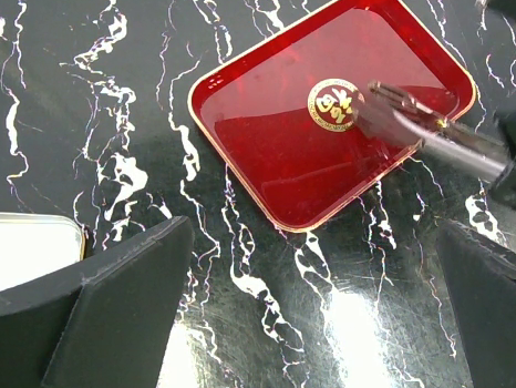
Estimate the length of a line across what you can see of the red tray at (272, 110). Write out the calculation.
Real size ≈ 16.8 cm
Edge pixels: (281, 32), (388, 171)
Apparent size = √((388 − 281)² + (171 − 32)²) = 175 px
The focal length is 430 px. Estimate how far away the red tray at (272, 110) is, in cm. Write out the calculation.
Depth = focal length × real size / apparent size = 430 × 16.8 / 175 = 41.3 cm
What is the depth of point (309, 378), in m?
0.341
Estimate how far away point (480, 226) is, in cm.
39.7
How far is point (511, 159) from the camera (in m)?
0.213
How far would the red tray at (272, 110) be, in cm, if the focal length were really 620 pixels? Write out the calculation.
Depth = focal length × real size / apparent size = 620 × 16.8 / 175 = 59.5 cm
